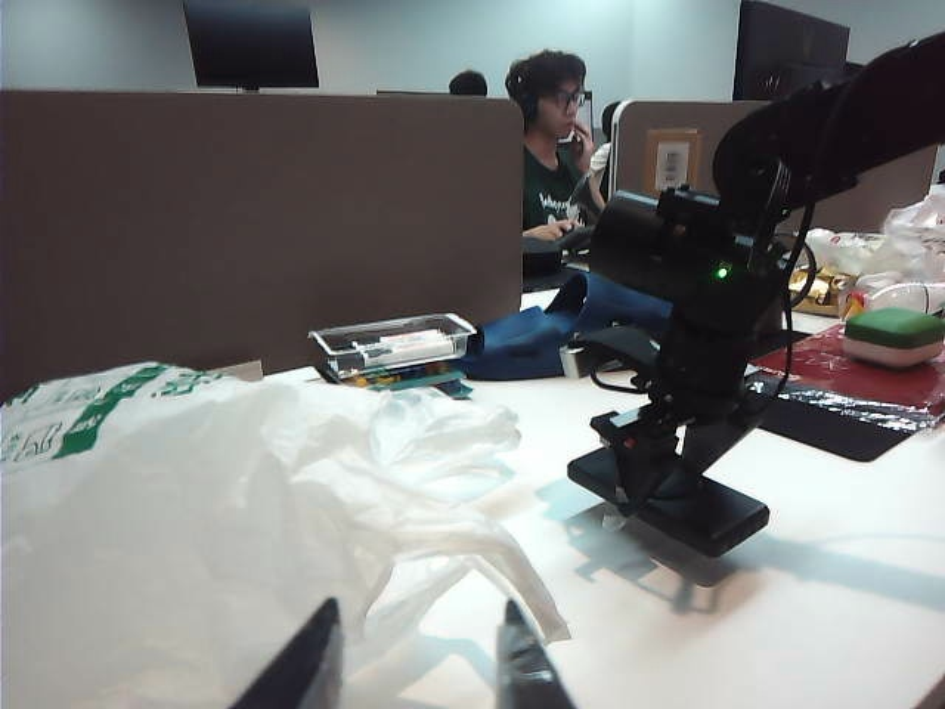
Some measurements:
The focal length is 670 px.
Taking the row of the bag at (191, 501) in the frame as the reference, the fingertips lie below it.
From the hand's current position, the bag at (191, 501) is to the left.
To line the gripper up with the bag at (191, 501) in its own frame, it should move 5 inches left and 5 inches down.
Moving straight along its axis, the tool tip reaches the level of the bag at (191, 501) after 7 inches.
